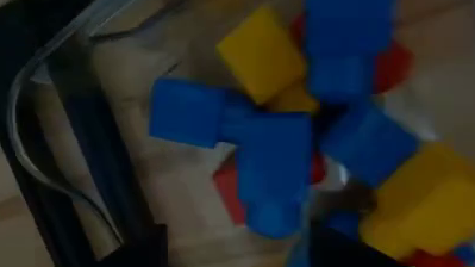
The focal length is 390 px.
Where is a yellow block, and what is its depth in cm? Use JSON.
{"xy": [262, 56], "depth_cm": 18.6}
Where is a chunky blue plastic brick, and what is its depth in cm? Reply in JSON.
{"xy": [199, 113], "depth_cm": 18.7}
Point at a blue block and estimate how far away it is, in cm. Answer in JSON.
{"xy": [368, 143], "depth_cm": 18.4}
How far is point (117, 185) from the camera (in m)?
0.239
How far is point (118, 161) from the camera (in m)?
0.239
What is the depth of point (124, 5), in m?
0.224
